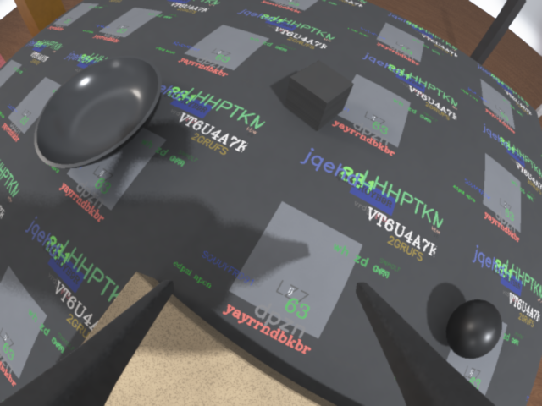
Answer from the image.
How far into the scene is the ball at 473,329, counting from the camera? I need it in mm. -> 121 millimeters.
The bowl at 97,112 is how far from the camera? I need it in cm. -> 20.2 centimeters.
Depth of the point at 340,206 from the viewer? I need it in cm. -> 18.7 centimeters.
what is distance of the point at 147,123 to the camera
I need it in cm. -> 20.4 centimeters.
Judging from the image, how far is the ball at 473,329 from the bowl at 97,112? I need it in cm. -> 33.8 centimeters.
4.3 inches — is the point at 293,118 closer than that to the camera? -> Nope.
